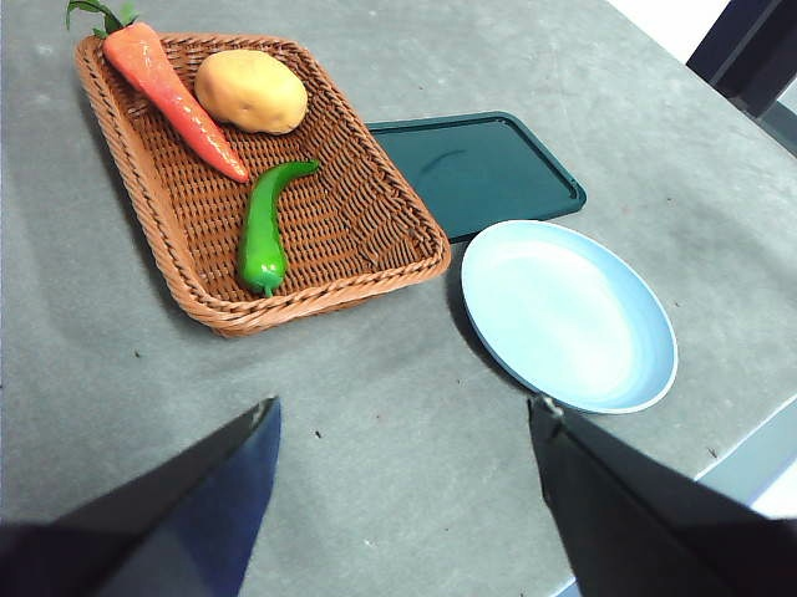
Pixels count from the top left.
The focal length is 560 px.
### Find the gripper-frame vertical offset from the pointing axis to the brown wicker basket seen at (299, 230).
33 mm down

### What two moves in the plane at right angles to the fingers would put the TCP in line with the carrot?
177 mm left and 64 mm up

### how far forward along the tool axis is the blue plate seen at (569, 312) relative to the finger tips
351 mm

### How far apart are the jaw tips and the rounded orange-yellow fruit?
397 mm

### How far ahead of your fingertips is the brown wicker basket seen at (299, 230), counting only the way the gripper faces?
319 mm

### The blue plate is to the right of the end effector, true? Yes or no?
Yes

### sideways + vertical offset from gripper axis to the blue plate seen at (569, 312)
144 mm right and 115 mm down

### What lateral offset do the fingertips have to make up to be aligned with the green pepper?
100 mm left

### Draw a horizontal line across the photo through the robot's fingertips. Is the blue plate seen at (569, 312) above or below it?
Above

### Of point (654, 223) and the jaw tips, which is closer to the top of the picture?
Point (654, 223)

